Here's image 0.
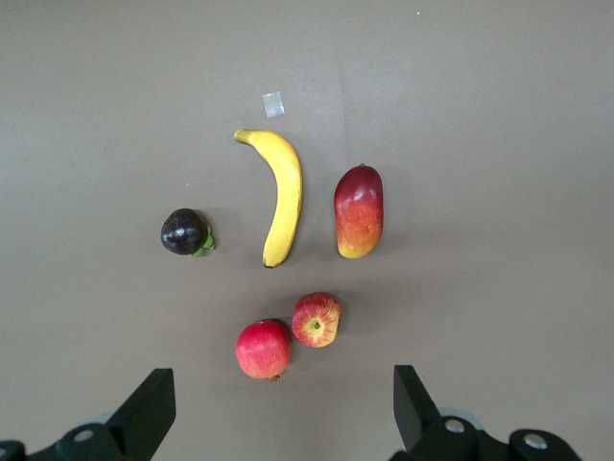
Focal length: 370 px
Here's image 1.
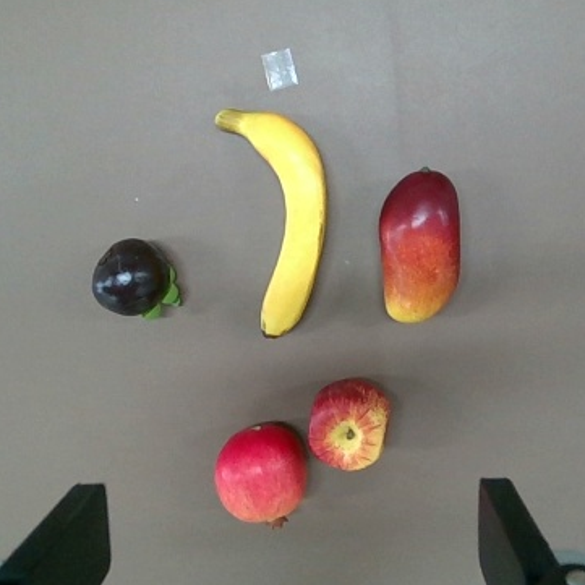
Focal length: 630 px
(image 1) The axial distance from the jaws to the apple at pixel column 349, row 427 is 31.9 cm.
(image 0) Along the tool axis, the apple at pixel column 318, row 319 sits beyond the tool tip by 31.2 cm.
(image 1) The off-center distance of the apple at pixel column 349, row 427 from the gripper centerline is 1.9 cm right.
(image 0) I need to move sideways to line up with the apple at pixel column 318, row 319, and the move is 2.0 cm right.
